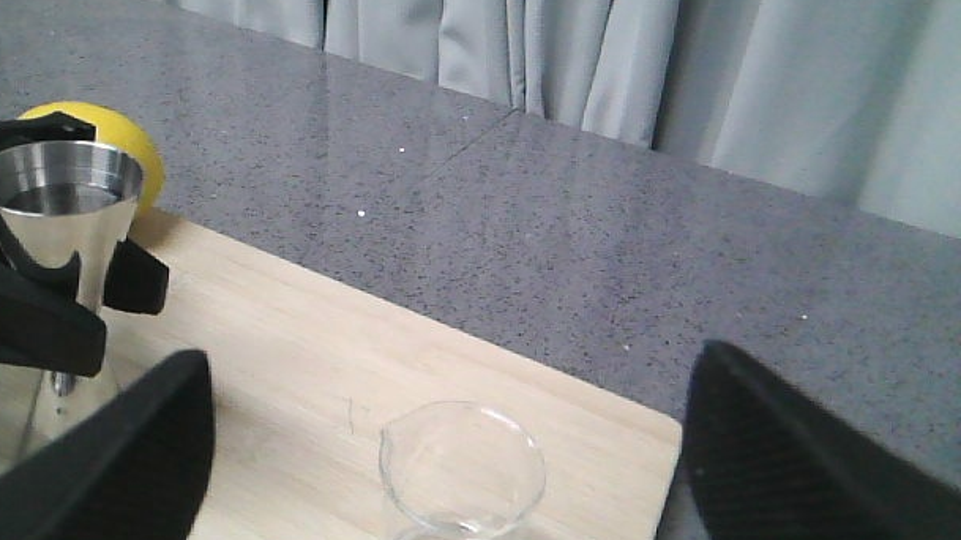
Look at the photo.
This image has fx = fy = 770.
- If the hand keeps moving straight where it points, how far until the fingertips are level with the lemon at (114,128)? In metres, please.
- ~0.273 m.
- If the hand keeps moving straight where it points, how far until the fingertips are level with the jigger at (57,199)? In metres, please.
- ~0.136 m.
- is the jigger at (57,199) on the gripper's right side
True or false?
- False.
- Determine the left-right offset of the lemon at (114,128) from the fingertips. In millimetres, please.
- 168 mm left.
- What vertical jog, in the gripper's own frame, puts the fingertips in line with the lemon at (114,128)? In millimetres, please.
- 35 mm down.
